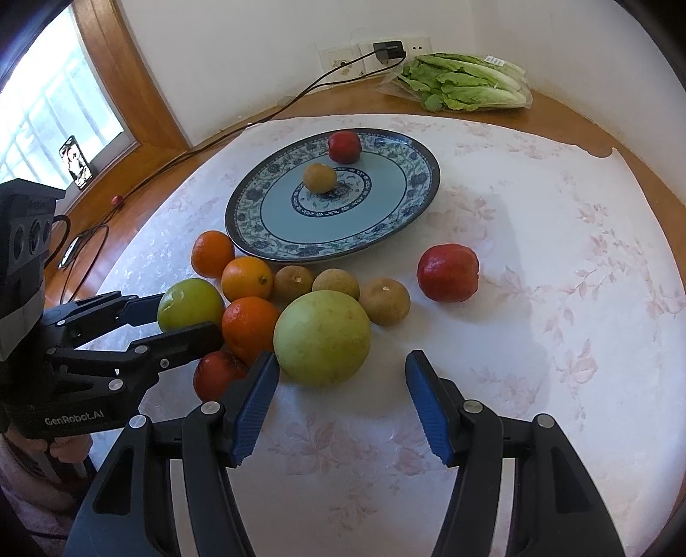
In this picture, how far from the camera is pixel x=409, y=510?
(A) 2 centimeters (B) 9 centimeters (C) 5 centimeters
B
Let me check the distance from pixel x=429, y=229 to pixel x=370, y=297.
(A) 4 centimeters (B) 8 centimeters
B
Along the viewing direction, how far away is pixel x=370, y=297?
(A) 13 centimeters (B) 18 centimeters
A
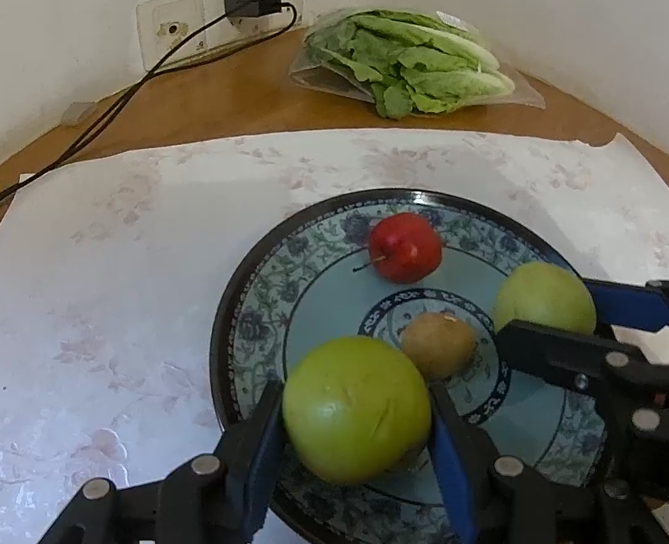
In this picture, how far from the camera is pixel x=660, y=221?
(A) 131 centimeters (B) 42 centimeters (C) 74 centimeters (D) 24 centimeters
D
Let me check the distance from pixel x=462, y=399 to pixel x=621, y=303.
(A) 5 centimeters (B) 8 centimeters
B
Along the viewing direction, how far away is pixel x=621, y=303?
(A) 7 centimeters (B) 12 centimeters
B
